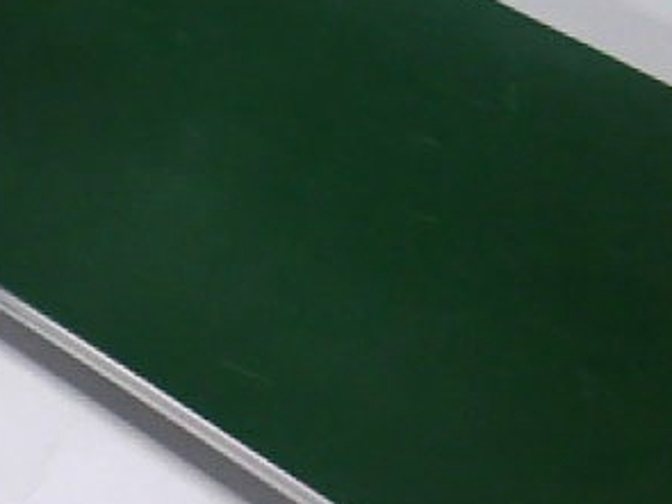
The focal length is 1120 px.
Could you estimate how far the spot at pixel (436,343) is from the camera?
29.2 cm

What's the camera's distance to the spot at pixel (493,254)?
30.3 cm

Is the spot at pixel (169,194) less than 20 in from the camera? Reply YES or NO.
YES

